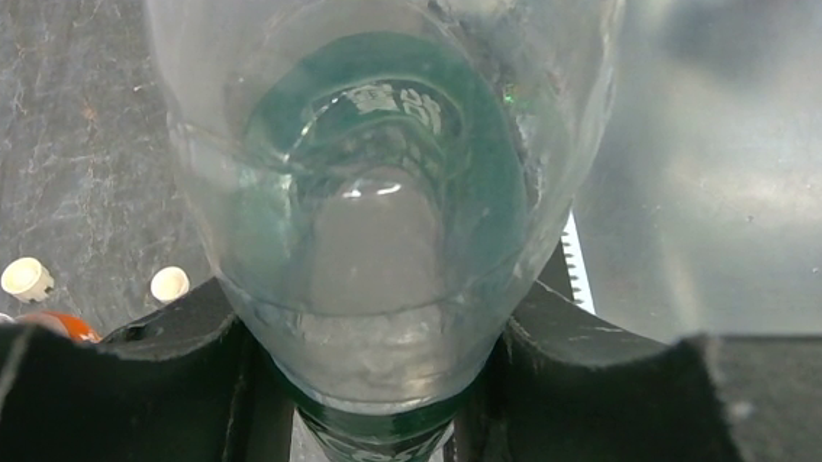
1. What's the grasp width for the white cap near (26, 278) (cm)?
~3.8 centimetres
